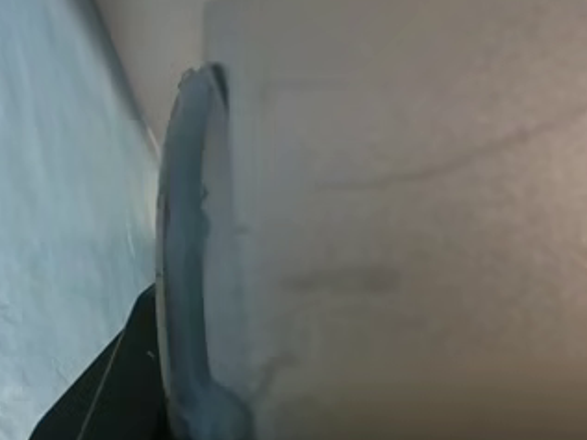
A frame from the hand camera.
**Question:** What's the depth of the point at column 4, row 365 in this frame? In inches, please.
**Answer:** 11.2

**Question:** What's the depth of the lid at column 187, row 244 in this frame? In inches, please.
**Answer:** 2.7

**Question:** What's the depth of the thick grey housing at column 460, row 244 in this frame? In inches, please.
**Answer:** 2.3

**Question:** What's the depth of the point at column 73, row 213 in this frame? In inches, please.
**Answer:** 17.7

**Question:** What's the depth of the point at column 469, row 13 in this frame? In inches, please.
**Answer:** 2.5

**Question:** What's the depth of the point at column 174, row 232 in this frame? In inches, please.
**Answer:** 2.8

